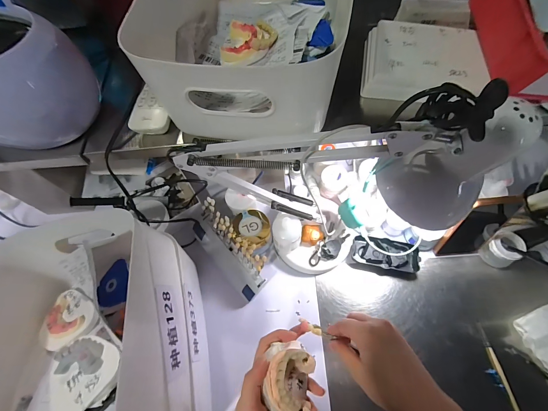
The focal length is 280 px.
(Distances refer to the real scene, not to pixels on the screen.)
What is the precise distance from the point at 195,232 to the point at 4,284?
26.5 centimetres

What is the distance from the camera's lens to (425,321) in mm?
453

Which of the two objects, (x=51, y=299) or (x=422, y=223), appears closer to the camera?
(x=422, y=223)

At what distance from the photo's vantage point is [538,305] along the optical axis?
1.491ft

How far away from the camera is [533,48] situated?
0.862 ft

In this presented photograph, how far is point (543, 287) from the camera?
0.469 meters

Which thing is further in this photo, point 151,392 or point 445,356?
point 445,356

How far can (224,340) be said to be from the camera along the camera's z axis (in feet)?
1.487

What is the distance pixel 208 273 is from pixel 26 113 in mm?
334

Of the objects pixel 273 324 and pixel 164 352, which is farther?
pixel 273 324

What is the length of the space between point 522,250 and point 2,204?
0.999 metres

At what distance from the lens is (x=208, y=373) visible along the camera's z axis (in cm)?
42.2

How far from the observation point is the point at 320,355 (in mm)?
439

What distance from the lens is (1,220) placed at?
58.3cm

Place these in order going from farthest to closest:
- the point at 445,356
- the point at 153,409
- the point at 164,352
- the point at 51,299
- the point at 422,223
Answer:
1. the point at 445,356
2. the point at 51,299
3. the point at 422,223
4. the point at 164,352
5. the point at 153,409

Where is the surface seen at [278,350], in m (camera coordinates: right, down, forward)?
(0.005, 0.159, 0.304)

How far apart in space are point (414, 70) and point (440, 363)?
42.5 centimetres

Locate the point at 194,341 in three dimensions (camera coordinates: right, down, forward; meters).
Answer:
(-0.106, 0.180, 0.368)

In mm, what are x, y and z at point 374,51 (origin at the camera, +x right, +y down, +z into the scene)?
(127, -195, 353)

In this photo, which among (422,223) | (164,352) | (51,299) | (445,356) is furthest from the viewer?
(445,356)

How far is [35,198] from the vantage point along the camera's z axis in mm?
585

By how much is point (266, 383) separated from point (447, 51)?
43.2 cm

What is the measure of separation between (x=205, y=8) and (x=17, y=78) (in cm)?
25.8
